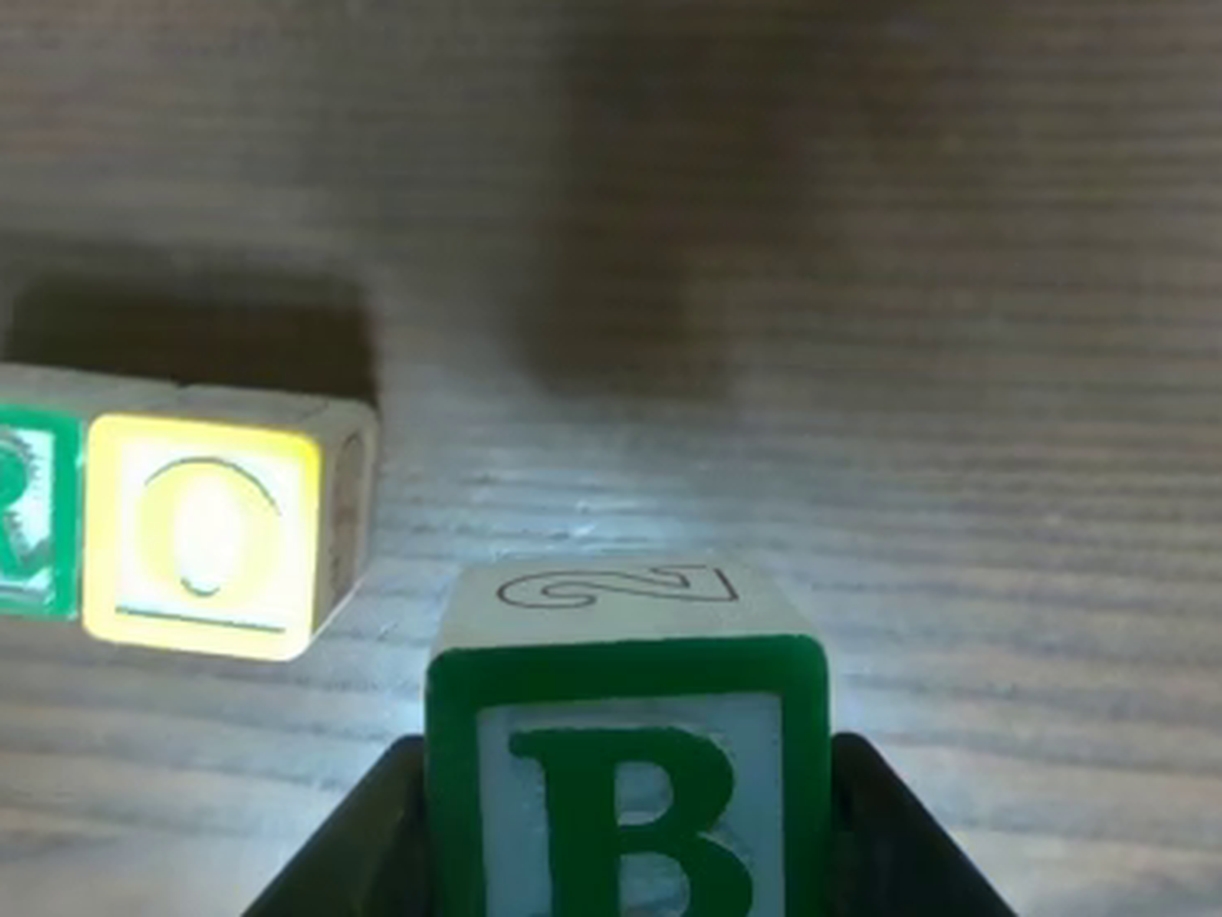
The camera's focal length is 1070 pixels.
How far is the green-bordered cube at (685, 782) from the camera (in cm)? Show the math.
Physical size ≈ 2.9 cm
Endpoints: (428, 788), (829, 780)
Apparent size = √((829 − 428)² + (788 − 780)²) = 401 px
Depth = focal length × physical size ÷ apparent size = 1070 × 2.9 ÷ 401 = 7.7 cm
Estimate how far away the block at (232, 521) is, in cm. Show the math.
Physical size ≈ 3.7 cm
Endpoints: (85, 507), (366, 535)
Apparent size = √((366 − 85)² + (535 − 507)²) = 282 px
Depth = focal length × physical size ÷ apparent size = 1070 × 3.7 ÷ 282 = 14.0 cm
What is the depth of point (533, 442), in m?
0.161
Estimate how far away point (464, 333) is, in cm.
15.9
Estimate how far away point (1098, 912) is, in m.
0.170
